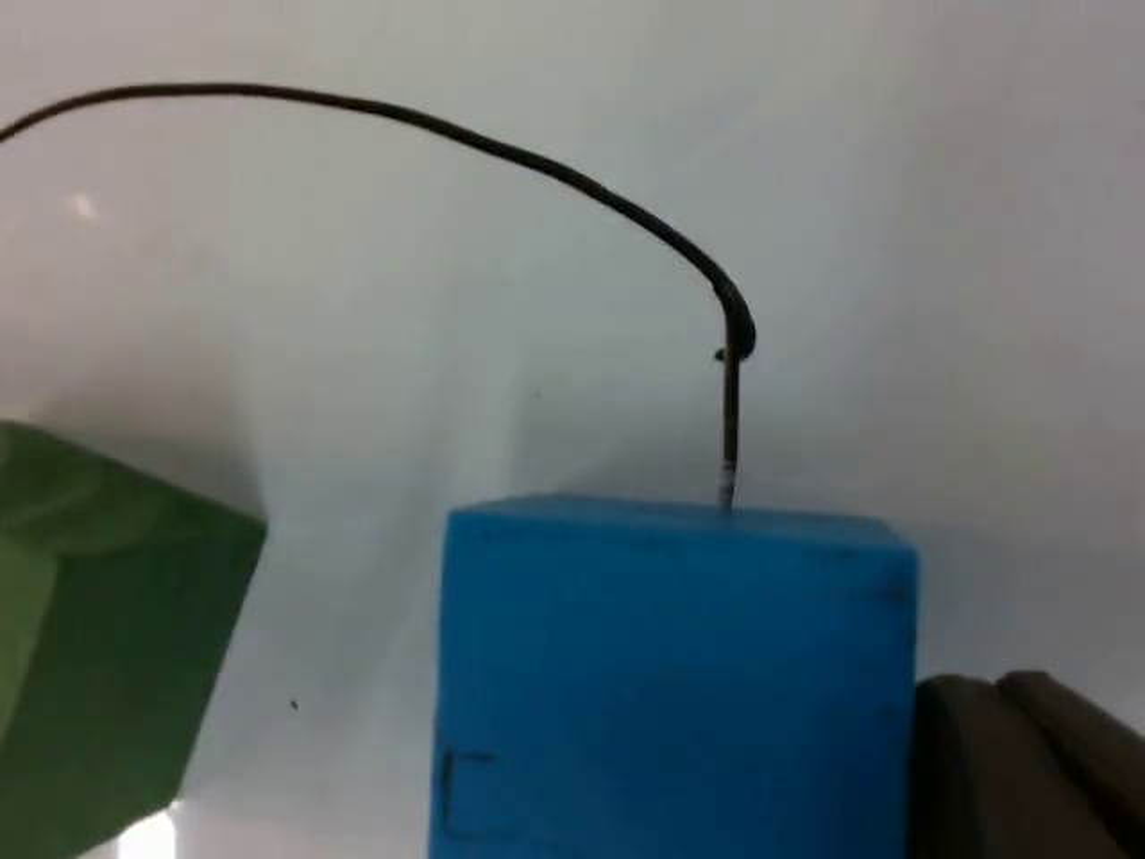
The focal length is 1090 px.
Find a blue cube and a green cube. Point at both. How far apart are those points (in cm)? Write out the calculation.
Blue cube: at (677, 680), depth ~ 11.0 cm
Green cube: at (126, 571), depth ~ 14.4 cm
Gap in the image plane ~ 6.9 cm
Depth gap = 14.4 - 11.0 = 3.4 cm
Distance = sqrt(gap in the image plane**2 + depth gap**2) = sqrt(6.9**2 + 3.4**2) = 7.7 cm
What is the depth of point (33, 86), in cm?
18.5
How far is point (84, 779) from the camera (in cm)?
15.0
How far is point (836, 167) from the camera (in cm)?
16.1
